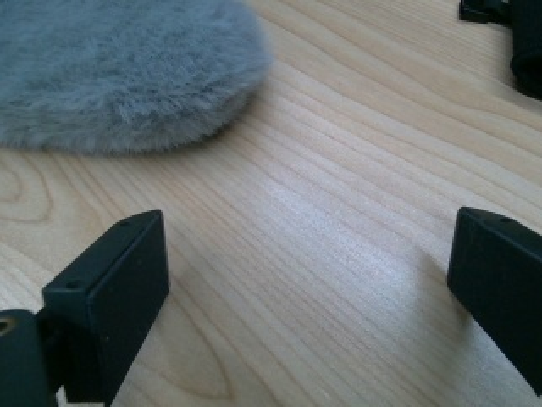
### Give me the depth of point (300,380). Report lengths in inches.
3.6 inches

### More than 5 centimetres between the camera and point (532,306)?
yep

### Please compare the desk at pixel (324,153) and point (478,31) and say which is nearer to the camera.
the desk at pixel (324,153)

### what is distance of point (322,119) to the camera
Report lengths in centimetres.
13.2 centimetres

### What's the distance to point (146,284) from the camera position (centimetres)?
7.2 centimetres

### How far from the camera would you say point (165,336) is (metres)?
0.097 metres

